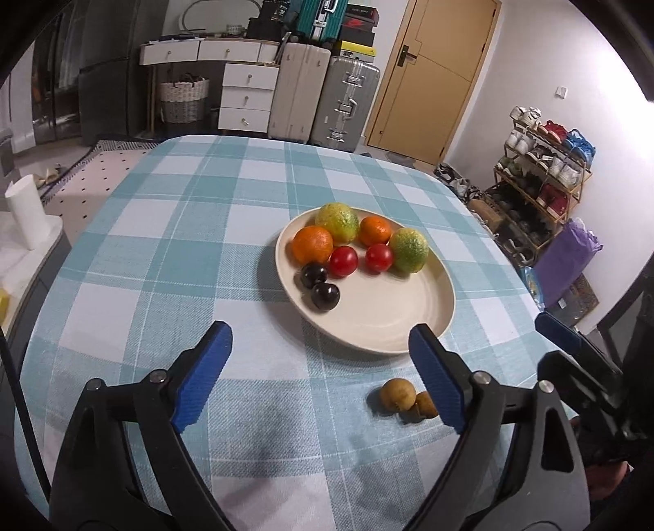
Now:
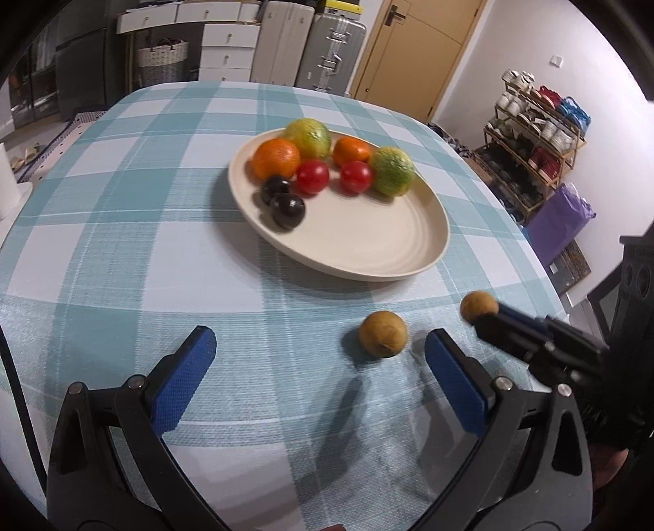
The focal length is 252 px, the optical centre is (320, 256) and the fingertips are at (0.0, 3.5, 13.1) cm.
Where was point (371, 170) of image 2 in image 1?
[392, 252]
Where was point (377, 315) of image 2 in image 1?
[394, 380]
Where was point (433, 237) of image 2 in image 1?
[442, 310]
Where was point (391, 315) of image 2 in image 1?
[404, 381]
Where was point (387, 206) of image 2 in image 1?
[404, 282]
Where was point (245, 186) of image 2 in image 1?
[288, 269]
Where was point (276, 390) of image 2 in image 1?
[319, 435]
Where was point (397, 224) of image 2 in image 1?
[412, 298]
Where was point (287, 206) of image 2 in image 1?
[325, 293]
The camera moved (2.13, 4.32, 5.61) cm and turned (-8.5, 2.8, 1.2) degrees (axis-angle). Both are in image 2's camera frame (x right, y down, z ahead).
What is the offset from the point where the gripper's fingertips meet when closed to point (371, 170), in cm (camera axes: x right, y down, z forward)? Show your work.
In image 1: (392, 252)
Lens distortion: too large to triangulate
Estimated depth ~ 27.6 cm
Right of the camera ~ 5.8 cm
Down from the camera ~ -9.9 cm
From the fingertips = (right, down, depth) - fingertips = (5.8, -9.9, 27.6) - (0.0, 3.5, 13.1) = (5.8, -13.4, 14.5) cm
Would closing now pinch that exact spot? no
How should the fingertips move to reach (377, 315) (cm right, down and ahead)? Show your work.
In image 1: (394, 380)
Lens distortion: too large to triangulate
Estimated depth ~ 16.7 cm
Right of the camera ~ 3.9 cm
Down from the camera ~ 4.1 cm
From the fingertips = (right, down, depth) - fingertips = (3.9, 4.1, 16.7) - (0.0, 3.5, 13.1) = (3.9, 0.6, 3.6) cm
Would closing now pinch that exact spot? no
